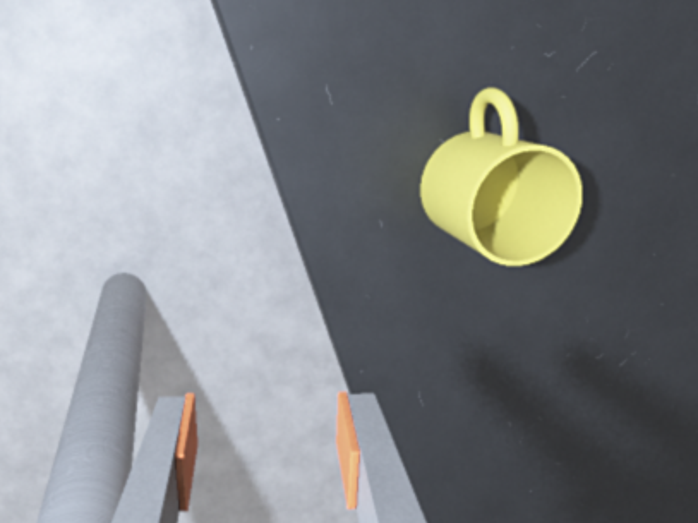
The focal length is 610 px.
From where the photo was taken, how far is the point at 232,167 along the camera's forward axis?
3.870ft

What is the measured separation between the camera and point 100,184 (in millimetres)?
1117

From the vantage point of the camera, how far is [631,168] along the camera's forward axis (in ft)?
1.822

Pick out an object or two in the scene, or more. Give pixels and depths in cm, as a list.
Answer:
- mug (510, 196): 52.7 cm

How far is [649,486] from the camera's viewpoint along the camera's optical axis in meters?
0.689

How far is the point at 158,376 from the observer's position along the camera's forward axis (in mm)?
1274

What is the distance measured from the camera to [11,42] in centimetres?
100.2

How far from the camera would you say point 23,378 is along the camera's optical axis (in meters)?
1.190

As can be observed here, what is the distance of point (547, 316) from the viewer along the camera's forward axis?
58.2cm

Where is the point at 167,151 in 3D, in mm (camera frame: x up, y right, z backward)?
(210, -349, -1135)

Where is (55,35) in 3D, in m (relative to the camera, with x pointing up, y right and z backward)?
(0.398, -0.515, -1.019)
